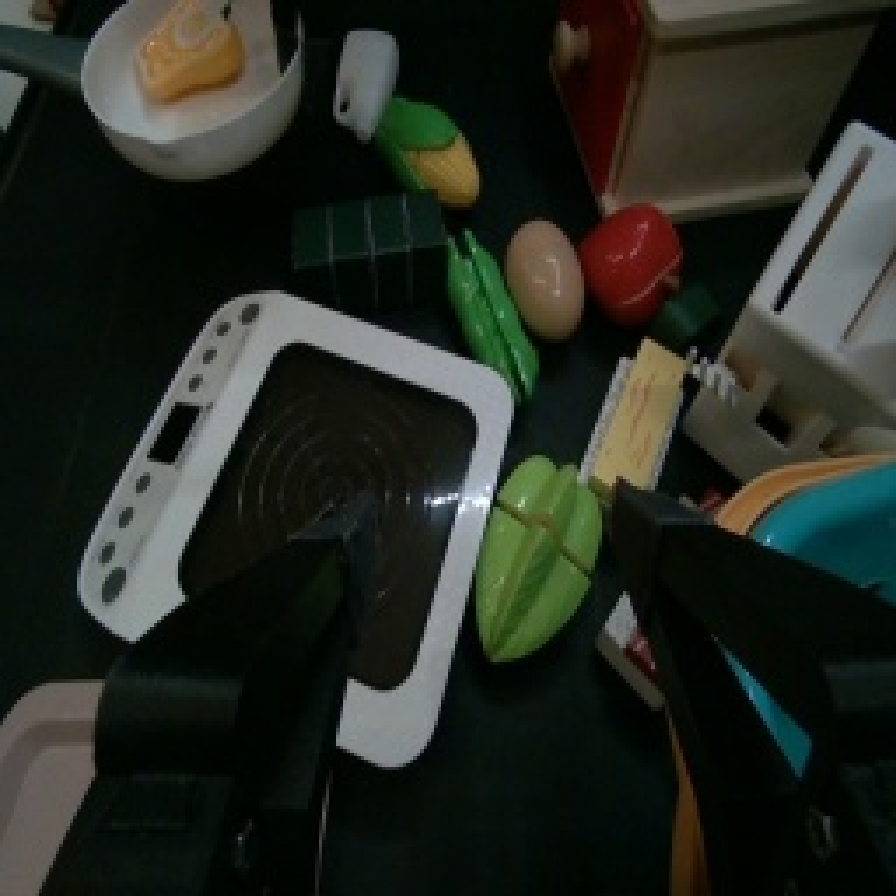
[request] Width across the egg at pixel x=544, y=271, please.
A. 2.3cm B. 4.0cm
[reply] B
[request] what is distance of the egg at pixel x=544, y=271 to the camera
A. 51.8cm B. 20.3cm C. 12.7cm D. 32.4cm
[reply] D
